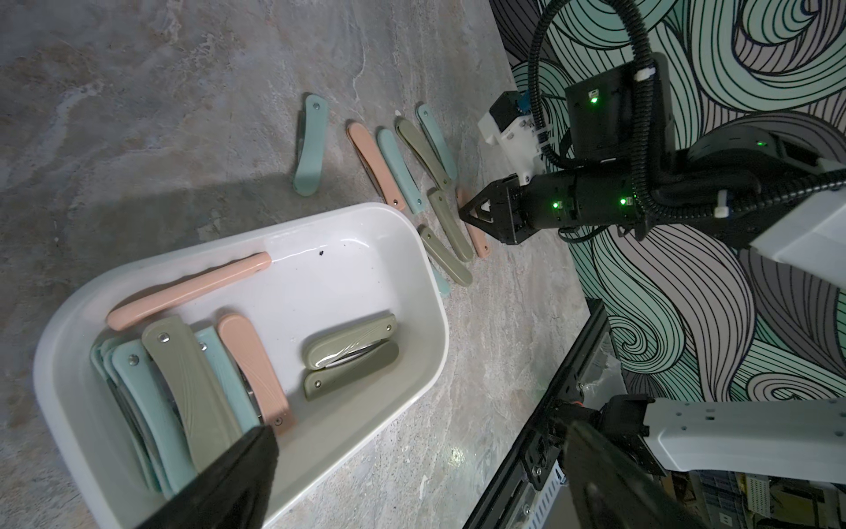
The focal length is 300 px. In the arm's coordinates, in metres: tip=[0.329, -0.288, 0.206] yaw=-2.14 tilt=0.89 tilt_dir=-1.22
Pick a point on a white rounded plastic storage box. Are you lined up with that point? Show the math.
White rounded plastic storage box: at (368, 276)
Where the gripper would land if lowered vertically: (277, 373)
Gap right in the image ≈ 0.082 m
Gap up in the image ≈ 0.086 m
Image right, in the arm's axes = (cos(yaw), sin(yaw)) = (cos(-2.14), sin(-2.14)) = (-0.539, -0.842)
Image up, in the arm's axes = (-sin(yaw), cos(yaw)) = (0.842, -0.539)
Move = gap right · image right + gap up · image up = 0.082 · (-0.539, -0.842) + 0.086 · (0.842, -0.539) = (0.028, -0.115) m
Target = tip + move = (0.329, -0.288) + (0.028, -0.115) = (0.357, -0.403) m
Distance to move = √(0.028² + (-0.115)²) = 0.118 m
Lined up (within 0.02 m)? 0.118 ≥ 0.02, so no
